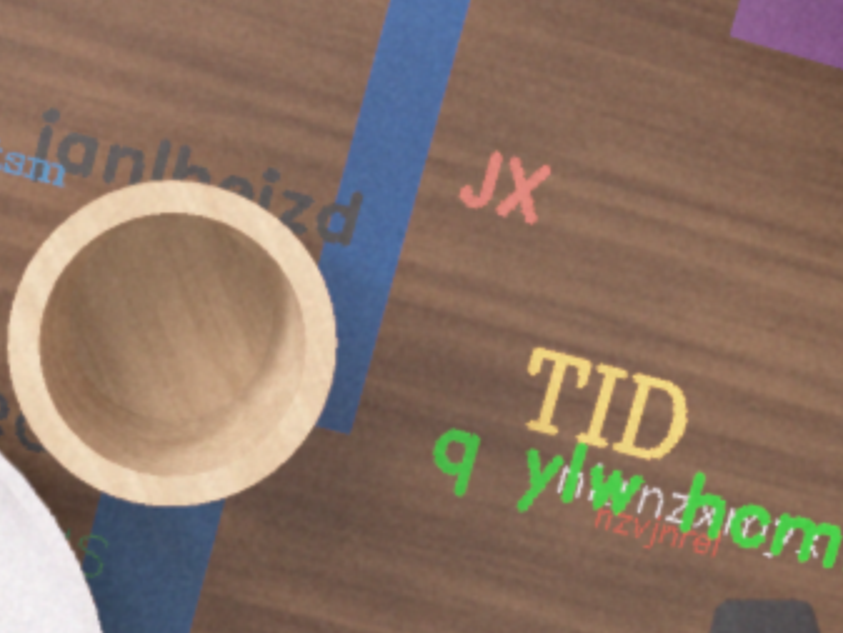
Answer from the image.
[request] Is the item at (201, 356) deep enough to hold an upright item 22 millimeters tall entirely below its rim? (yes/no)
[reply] yes
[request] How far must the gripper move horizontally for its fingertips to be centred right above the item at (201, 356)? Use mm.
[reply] 9
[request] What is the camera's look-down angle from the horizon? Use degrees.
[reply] 78
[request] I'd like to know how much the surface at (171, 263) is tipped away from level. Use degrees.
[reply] 0
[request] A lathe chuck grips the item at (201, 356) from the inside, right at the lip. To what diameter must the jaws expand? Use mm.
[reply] 39
